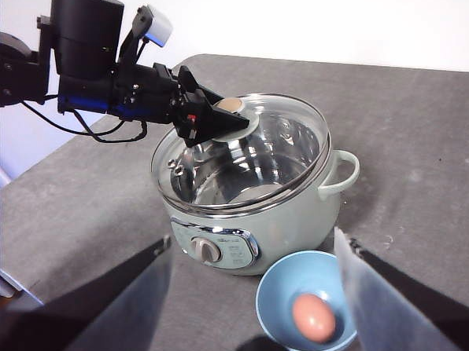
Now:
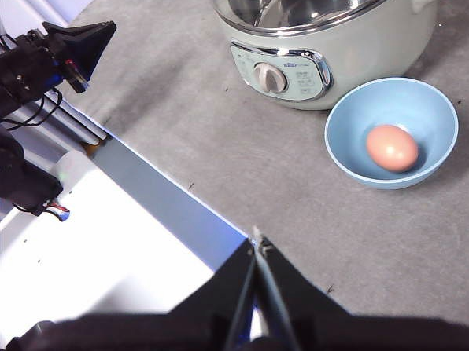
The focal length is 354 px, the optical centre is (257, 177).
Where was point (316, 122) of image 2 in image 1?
[249, 286]
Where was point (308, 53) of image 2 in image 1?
[238, 231]
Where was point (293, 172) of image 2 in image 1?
[227, 340]
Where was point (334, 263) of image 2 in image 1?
out of view
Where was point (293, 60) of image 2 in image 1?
[226, 237]
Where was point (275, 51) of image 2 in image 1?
[210, 229]
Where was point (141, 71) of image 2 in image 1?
[78, 233]
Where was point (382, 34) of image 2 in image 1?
[298, 217]
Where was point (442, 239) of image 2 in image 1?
out of view
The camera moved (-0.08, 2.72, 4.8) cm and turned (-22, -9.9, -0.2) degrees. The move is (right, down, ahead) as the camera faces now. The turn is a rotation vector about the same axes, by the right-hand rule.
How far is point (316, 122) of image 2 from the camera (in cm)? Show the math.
Match in image 1: (249, 286)
Lens distortion: small
Without the rotation = (249, 286) rotated by (22, 9.9, 0.2) degrees = (310, 147)
Parallax in y = 147 − 122 = 25 px
Pixels from centre = 147 − 177 = -30 px
Depth = (focal length × move down − pixels from centre × move ahead) ÷ parallax = (354 × 2.72 − (-30) × 4.8) ÷ 25 = (962.88 − (-144)) ÷ 25 = 1106.88 ÷ 25 = 44.3 cm
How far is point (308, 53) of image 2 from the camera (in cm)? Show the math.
Match in image 1: (238, 231)
Lens distortion: small
Without the rotation = (238, 231) rotated by (22, 9.9, 0.2) degrees = (300, 93)
Parallax in y = 93 − 53 = 40 px
Pixels from centre = 93 − 177 = -84 px
Depth = (focal length × move down − pixels from centre × move ahead) ÷ parallax = (354 × 2.72 − (-84) × 4.8) ÷ 40 = (962.88 − (-403.2)) ÷ 40 = 1366.08 ÷ 40 = 34.2 cm
